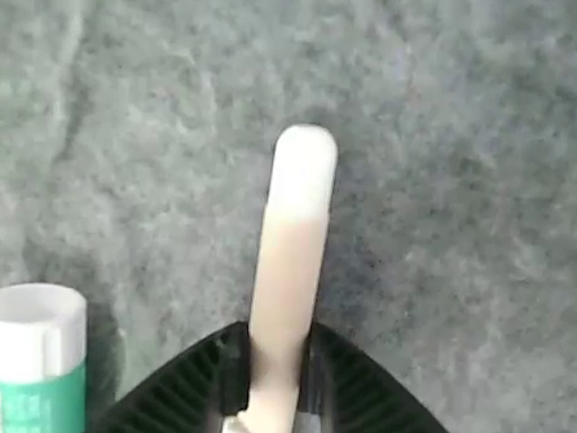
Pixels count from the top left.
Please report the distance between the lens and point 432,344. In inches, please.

4.8 in, roughly.

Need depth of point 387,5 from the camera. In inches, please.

Point 387,5 sits about 4.2 in away.

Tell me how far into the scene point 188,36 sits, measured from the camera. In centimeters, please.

About 11.2 cm.

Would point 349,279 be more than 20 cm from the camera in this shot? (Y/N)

N.

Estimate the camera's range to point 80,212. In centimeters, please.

12.2 cm.

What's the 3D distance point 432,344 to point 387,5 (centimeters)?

Roughly 6.9 cm.

